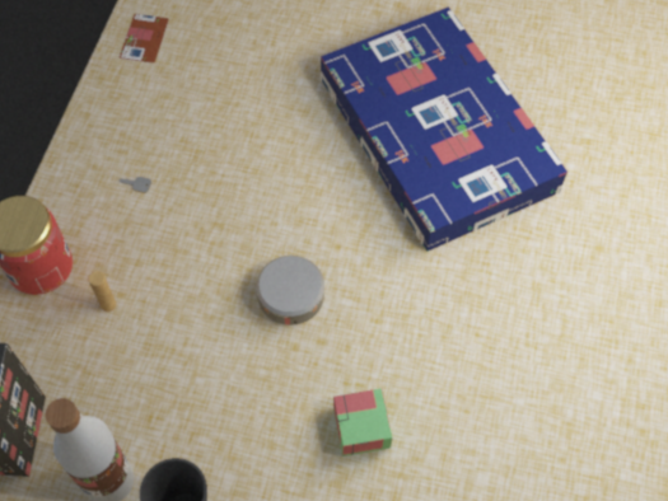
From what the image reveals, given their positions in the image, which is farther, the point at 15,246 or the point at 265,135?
the point at 265,135

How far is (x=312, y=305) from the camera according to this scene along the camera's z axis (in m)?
1.22

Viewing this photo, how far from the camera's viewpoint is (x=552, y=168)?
1295 millimetres

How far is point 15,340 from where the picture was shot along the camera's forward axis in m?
1.24

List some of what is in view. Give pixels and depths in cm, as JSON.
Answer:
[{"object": "can", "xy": [290, 290], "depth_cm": 123.1}, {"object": "jar", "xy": [28, 244], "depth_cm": 117.0}, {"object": "bottle", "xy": [89, 453], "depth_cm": 100.3}]

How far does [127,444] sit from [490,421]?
0.43 meters

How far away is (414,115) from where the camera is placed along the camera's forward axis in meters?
1.33

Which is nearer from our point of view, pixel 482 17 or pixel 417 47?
pixel 417 47

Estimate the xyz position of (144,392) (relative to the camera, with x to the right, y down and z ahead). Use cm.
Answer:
(-22.9, 17.2, 120.3)

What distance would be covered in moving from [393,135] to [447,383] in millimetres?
337

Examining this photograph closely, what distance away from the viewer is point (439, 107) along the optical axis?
1341 mm

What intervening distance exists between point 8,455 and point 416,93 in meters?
0.69

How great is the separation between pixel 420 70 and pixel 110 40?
1.512 ft

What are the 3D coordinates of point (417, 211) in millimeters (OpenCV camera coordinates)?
(106, -49, 1264)

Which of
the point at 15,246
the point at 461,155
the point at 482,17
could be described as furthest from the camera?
the point at 482,17

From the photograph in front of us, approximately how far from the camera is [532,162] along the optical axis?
1.30 metres

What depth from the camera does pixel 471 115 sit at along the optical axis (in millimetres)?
1336

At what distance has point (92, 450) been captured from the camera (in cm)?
100.4
